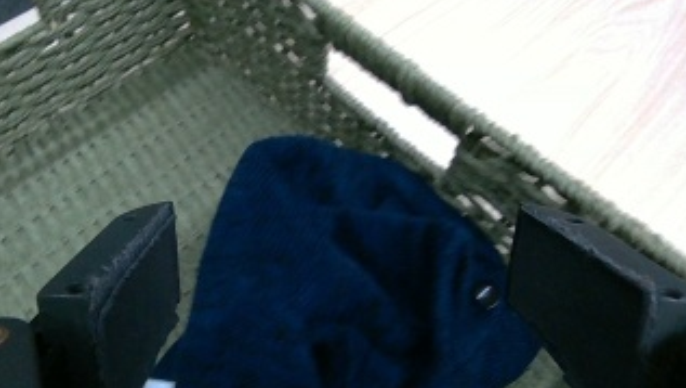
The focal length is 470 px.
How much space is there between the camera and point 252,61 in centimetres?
30.4

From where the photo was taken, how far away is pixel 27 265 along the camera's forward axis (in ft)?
0.851

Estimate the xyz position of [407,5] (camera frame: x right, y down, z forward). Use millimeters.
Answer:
(51, -152, 387)

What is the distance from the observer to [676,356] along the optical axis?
6.9cm

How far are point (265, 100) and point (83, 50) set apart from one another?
122mm

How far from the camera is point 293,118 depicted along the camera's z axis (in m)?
0.310

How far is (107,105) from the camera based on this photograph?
1.045 feet

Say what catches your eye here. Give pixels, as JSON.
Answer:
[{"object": "crumpled dark-blue cloth", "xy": [343, 298]}]

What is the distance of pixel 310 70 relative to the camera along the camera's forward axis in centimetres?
25.1

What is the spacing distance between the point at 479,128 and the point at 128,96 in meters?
0.253

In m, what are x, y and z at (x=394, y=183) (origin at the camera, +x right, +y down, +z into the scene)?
(0.023, -0.005, 0.215)

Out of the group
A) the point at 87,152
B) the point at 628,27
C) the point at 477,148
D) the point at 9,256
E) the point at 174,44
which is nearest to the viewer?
the point at 477,148

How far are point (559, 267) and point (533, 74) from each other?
0.301 m

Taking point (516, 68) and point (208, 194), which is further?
point (516, 68)

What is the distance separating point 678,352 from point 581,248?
19mm

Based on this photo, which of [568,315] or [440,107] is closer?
[568,315]

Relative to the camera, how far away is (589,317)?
0.261 ft

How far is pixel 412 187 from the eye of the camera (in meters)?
0.218
